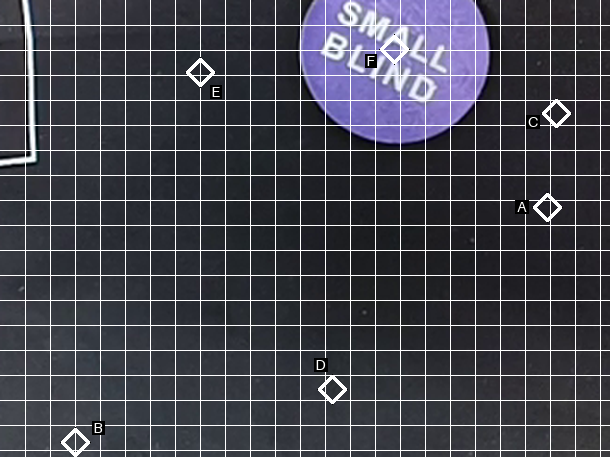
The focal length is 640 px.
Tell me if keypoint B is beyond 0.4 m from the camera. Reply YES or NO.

NO

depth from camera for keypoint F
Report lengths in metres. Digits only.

0.151

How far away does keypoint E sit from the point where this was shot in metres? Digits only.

0.157

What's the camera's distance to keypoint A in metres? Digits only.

0.155

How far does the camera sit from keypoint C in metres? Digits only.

0.154

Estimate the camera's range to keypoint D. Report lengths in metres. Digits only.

0.158

